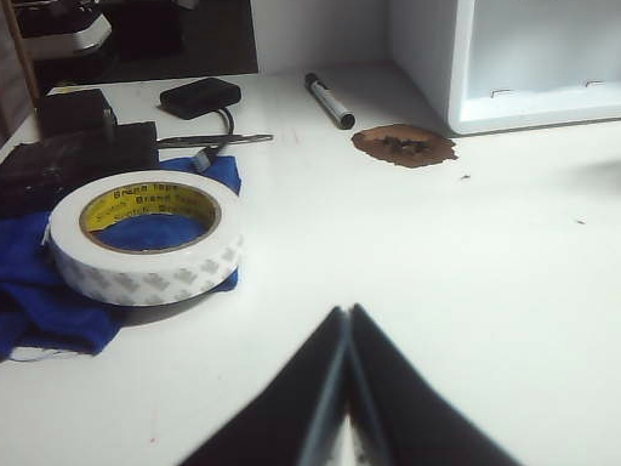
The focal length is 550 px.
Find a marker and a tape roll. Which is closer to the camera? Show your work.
Marker: pixel (343, 118), depth ≈ 56.3 cm
Tape roll: pixel (107, 273), depth ≈ 30.4 cm
Compare the depths: 30.4 < 56.3
Closer: tape roll
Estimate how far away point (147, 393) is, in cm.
29.0
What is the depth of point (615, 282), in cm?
35.5
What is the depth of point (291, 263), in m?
0.379
